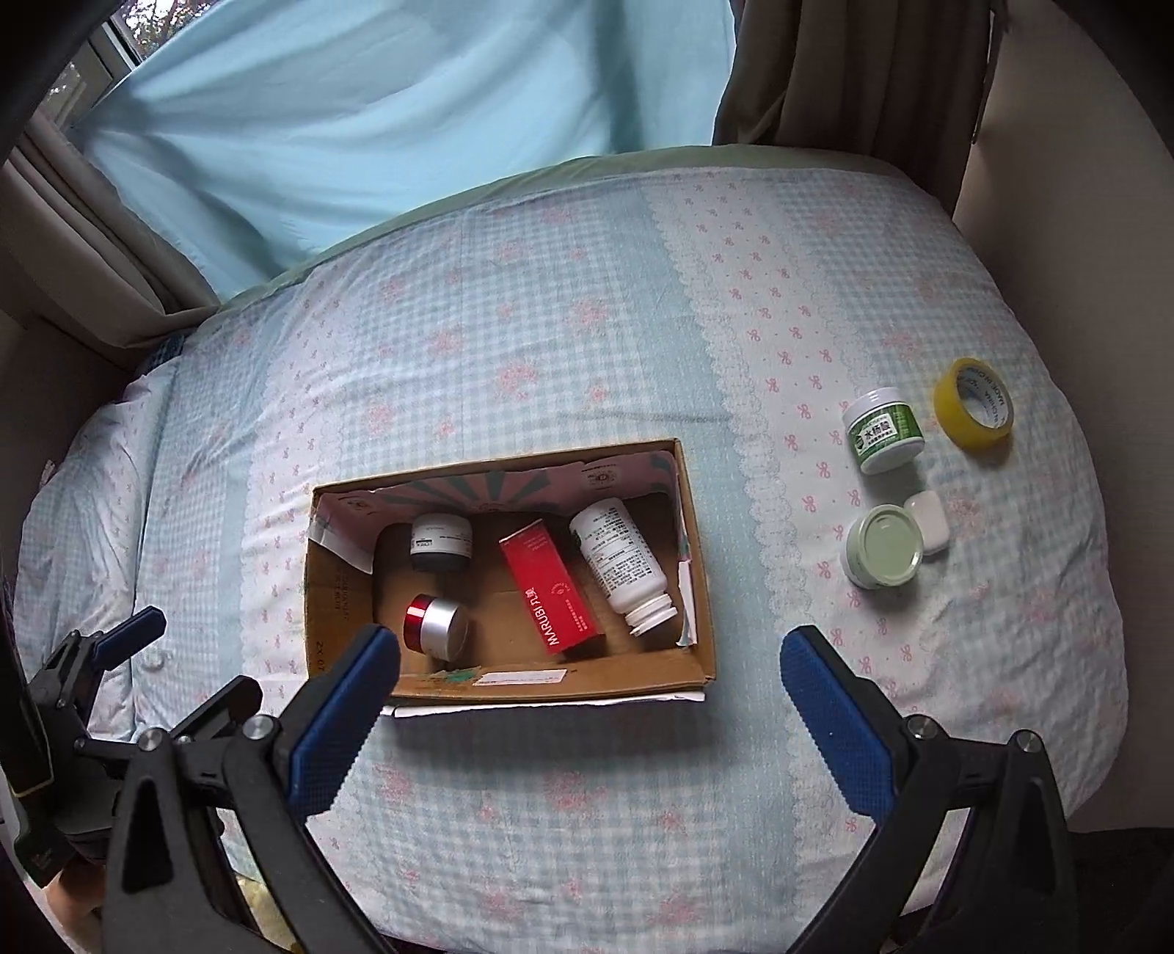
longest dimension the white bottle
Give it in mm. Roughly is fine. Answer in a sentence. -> The span of the white bottle along its longest direction is 106mm.
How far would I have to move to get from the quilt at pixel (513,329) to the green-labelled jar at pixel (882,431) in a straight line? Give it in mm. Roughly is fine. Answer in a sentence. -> The distance separating the quilt and the green-labelled jar at pixel (882,431) is roughly 387mm.
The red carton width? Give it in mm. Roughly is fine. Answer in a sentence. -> The red carton is approximately 42mm in width.
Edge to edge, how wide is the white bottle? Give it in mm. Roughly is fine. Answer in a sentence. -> In reality, the white bottle is 47mm wide.
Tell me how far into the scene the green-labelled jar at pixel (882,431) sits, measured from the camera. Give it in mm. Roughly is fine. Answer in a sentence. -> The camera is separated from the green-labelled jar at pixel (882,431) by 317mm.
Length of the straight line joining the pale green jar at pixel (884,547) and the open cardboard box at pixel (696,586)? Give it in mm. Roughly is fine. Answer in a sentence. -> The pale green jar at pixel (884,547) and the open cardboard box sit about 178mm from each other.
